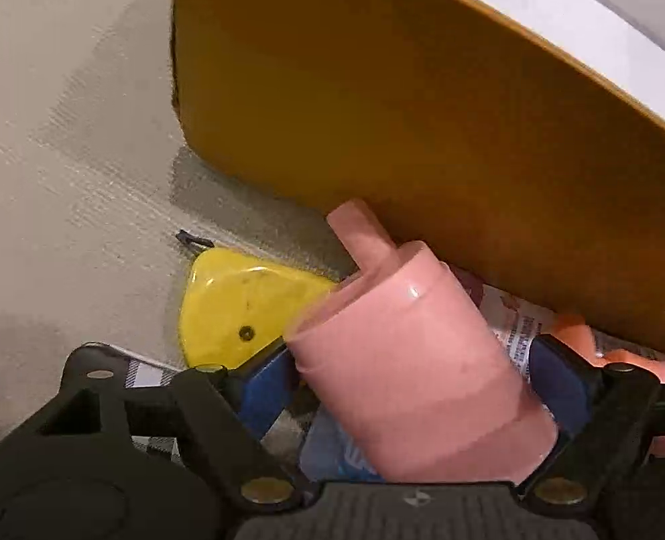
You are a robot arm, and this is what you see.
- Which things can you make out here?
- I can see a pink cup-like object, a glossy yellow item, a large brownish-yellow box or panel, a black-and-white checked item, something light blue, some orange pieces, a printed wrapper or paper and a black gripper with blue pads.
- Need depth of the point @ column 32, row 80 from the camera. Answer in a sentence.
- Seen from the camera, the point @ column 32, row 80 lies at a depth of 173 mm.
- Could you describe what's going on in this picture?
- A black gripper with blue pads on its fingers is positioned around a pink cup-shaped object that is tilted to one side. A glossy yellow item lies beside it, with a few other partly hidden things underneath and around. A large brownish-yellow panel or box stands behind them on a pale surface.
- What's the z-distance of the pink cup @ column 414, row 368 from the camera? Answer in a sentence.
- The distance from the camera to the pink cup @ column 414, row 368 is 120 mm.
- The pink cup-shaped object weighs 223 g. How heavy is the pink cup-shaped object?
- The pink cup-shaped object weighs 223 g.
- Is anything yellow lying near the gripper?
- Yes, a glossy yellow object lies just to the left of the gripper's fingers.
